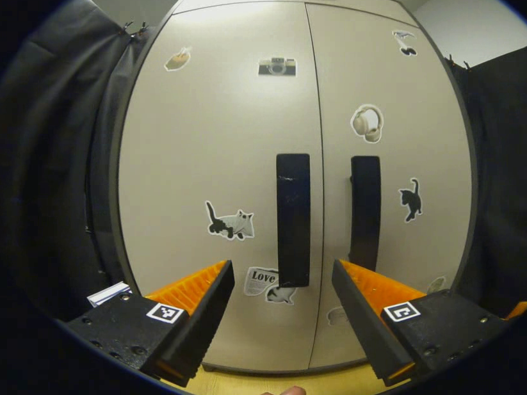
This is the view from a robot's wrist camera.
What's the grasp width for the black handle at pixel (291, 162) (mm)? 27 millimeters
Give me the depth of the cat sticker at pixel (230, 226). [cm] 19.4 centimeters
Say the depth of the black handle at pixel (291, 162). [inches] 6.7 inches
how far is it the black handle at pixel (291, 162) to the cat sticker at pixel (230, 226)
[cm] 9.5 centimeters
